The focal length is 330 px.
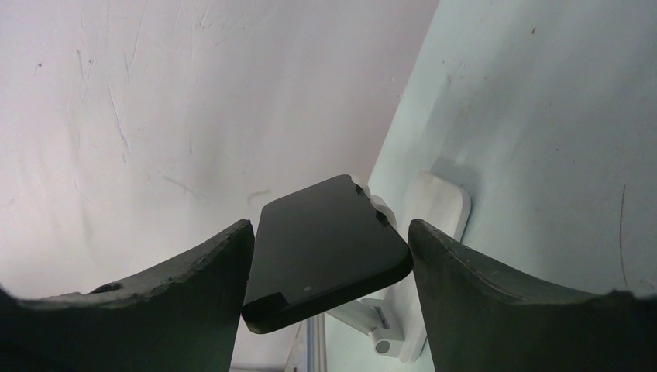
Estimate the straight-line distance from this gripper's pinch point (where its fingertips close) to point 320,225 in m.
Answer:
0.028

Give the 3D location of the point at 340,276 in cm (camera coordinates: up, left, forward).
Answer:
(-3.4, -0.3, 12.7)

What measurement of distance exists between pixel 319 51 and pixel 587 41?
0.839 feet

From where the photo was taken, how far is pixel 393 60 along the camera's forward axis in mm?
345

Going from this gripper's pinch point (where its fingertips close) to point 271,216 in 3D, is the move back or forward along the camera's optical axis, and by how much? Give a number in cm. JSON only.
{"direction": "forward", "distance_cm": 6.6}

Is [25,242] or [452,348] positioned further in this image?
[25,242]

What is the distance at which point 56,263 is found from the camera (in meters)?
0.473

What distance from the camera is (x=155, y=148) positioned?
390 millimetres

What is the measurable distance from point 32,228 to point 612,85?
0.599 metres

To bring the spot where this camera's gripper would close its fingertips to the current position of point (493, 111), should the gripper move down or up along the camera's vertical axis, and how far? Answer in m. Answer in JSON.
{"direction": "up", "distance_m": 0.057}

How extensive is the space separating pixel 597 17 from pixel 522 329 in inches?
5.00

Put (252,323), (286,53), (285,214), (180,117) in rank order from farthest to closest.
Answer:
(180,117) > (286,53) > (285,214) > (252,323)

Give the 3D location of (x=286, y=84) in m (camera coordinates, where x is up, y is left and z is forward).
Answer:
(0.110, 0.048, 0.358)

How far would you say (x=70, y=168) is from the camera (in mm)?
398

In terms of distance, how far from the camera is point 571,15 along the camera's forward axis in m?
0.135

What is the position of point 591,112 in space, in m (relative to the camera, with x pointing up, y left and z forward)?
(0.026, -0.093, 0.118)

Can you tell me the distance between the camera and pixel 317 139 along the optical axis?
393 mm

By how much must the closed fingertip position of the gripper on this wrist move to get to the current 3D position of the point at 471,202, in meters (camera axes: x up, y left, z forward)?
(0.009, -0.075, 0.028)

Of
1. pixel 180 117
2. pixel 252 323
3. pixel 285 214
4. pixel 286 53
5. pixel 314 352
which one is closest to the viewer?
pixel 252 323

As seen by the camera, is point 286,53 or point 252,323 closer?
point 252,323

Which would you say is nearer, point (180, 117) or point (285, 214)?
point (285, 214)

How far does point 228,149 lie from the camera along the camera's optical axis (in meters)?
0.396

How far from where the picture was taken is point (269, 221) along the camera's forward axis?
0.209m

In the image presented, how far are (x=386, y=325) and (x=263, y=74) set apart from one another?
272mm

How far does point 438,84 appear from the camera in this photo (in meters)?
0.244

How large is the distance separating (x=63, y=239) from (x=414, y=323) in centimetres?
49.1

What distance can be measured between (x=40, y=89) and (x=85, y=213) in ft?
0.536
